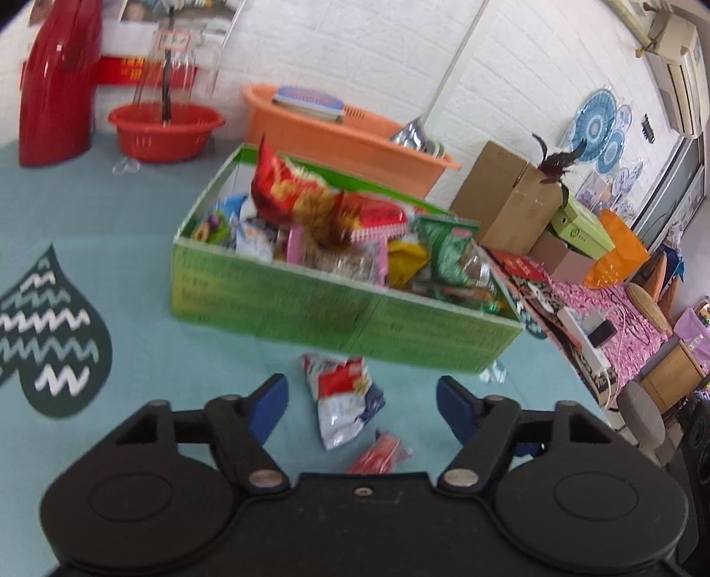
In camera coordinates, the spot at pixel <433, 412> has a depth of 24.6 cm.
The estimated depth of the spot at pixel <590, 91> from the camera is 70.4 cm.
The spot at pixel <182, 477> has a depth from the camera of 5.3 cm.
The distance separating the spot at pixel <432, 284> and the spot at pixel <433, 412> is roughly 10.3 cm.
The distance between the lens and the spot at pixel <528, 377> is 33.3 cm.
